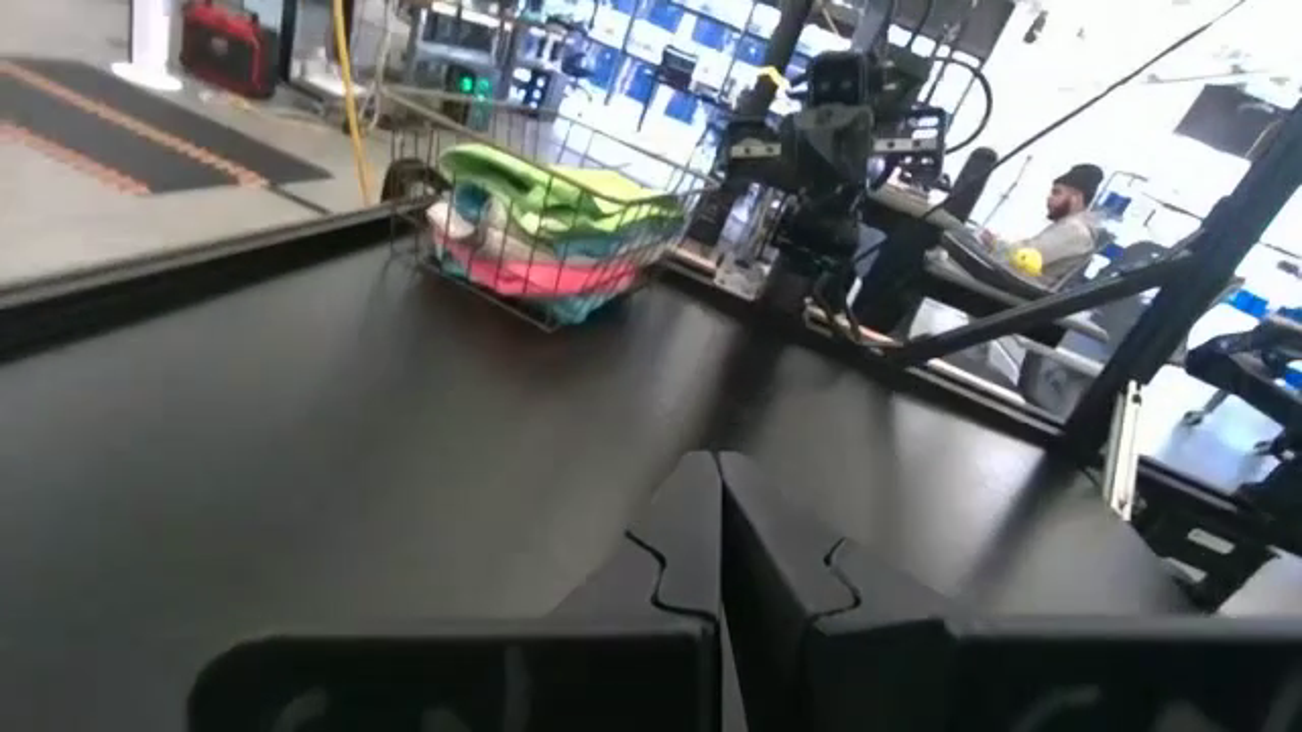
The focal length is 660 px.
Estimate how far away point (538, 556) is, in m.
0.29
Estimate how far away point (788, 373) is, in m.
0.60
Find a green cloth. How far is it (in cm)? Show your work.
Position in the image: (572, 202)
Edges: (449, 178), (655, 219)
Size in pixels = √((655 - 449)² + (219 - 178)²) = 210 px
Actual size ≈ 16.6 cm
Depth = focal length · actual size / size in pixels = 660 · 16.6 / 210 = 52.2 cm
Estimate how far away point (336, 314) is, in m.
0.41
